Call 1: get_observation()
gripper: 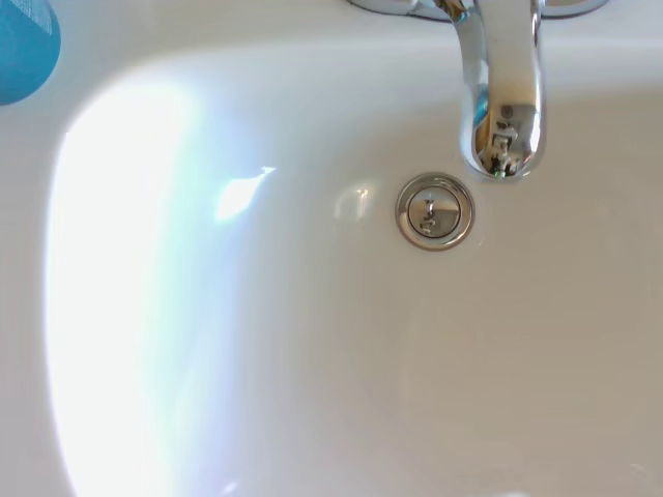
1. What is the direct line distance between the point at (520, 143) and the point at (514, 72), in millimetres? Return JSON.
{"estimate_mm": 26}
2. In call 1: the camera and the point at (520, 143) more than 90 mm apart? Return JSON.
{"estimate": true}
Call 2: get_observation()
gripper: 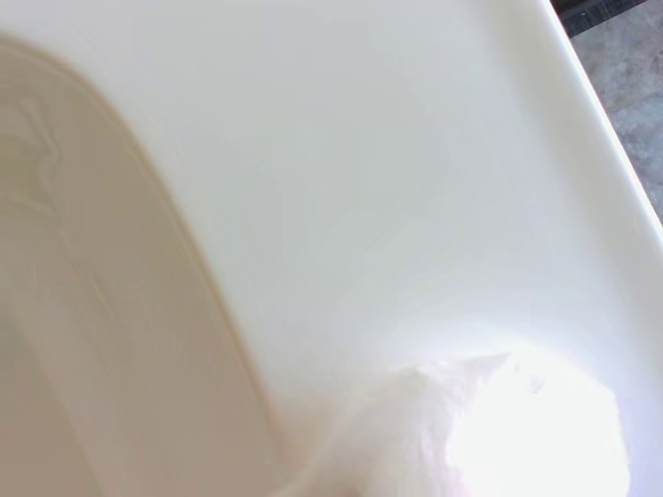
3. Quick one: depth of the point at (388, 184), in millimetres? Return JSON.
{"estimate_mm": 175}
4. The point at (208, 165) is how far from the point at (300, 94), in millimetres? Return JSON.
{"estimate_mm": 32}
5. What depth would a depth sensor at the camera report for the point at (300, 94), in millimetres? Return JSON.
{"estimate_mm": 173}
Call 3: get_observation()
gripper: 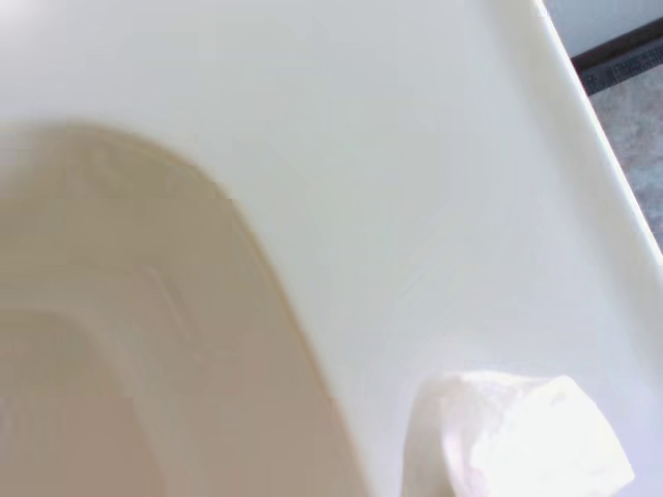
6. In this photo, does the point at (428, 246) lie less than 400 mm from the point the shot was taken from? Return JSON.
{"estimate": true}
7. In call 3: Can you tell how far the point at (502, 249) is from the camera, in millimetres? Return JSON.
{"estimate_mm": 217}
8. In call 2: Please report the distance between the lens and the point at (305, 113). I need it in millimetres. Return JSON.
{"estimate_mm": 173}
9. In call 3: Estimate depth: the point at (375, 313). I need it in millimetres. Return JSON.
{"estimate_mm": 215}
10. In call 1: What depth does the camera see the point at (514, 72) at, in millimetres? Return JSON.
{"estimate_mm": 226}
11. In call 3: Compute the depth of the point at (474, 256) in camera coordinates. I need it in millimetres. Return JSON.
{"estimate_mm": 217}
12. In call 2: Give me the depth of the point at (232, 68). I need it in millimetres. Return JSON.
{"estimate_mm": 173}
